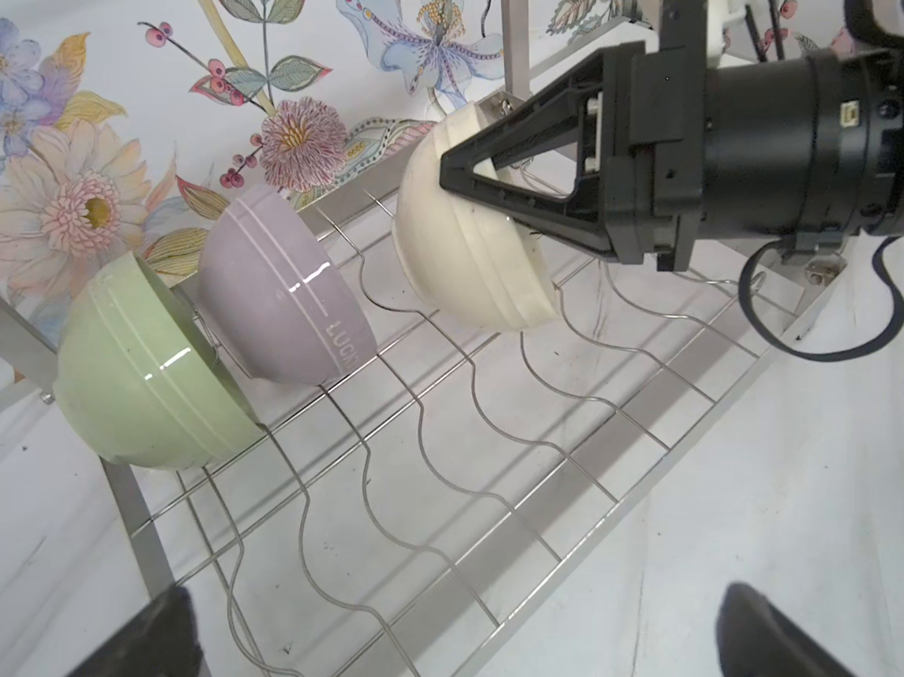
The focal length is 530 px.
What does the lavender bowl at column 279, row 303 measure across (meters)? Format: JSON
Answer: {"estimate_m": 0.068}
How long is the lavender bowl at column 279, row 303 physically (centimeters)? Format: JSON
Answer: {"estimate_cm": 9.8}
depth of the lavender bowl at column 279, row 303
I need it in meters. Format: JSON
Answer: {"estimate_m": 0.263}
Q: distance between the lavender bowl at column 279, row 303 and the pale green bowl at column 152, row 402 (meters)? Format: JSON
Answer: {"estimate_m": 0.069}
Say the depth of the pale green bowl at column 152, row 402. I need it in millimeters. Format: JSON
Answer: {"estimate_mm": 240}
